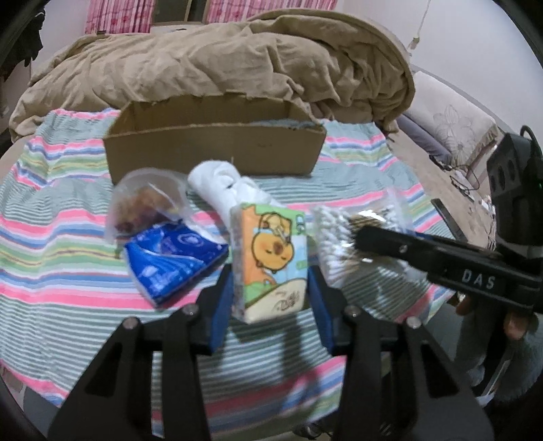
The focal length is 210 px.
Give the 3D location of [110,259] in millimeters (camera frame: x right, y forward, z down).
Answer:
(-133, 134, 32)

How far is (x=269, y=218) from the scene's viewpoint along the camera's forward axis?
11.2 cm

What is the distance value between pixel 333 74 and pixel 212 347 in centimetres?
55.8

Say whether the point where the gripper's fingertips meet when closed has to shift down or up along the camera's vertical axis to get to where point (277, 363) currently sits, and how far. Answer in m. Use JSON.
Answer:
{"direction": "down", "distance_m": 0.073}

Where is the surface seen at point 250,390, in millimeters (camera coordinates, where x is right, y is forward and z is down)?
(-14, 113, 123)

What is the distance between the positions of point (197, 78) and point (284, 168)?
293mm

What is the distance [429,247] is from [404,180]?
1.206 feet

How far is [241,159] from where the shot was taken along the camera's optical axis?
22.4cm

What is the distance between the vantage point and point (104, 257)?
5.20 inches

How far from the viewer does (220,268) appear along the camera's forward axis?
0.512 feet

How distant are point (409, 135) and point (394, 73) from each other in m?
0.835

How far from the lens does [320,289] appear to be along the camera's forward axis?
3.74 inches

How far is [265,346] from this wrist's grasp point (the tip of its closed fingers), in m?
0.059

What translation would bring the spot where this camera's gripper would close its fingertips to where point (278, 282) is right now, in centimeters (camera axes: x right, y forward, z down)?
(0.5, -2.3, -0.2)

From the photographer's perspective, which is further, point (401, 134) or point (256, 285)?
point (401, 134)

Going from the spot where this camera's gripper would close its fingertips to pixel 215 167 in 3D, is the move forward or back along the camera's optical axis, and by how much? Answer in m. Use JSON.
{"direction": "forward", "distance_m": 0.058}

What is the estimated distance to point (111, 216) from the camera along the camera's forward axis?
0.426 ft

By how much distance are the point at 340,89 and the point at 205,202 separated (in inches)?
18.25

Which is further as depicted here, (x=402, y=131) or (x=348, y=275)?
(x=402, y=131)

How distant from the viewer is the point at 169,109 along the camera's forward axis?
0.818ft

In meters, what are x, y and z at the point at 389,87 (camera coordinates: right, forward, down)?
(0.338, 0.426, -0.375)

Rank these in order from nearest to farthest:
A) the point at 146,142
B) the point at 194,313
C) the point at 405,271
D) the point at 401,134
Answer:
the point at 194,313, the point at 405,271, the point at 146,142, the point at 401,134

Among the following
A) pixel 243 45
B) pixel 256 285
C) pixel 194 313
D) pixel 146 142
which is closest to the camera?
pixel 194 313

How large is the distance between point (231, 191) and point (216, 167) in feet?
0.110

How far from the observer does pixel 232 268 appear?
0.354 ft

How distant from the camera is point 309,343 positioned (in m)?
0.146

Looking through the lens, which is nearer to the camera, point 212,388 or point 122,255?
point 212,388
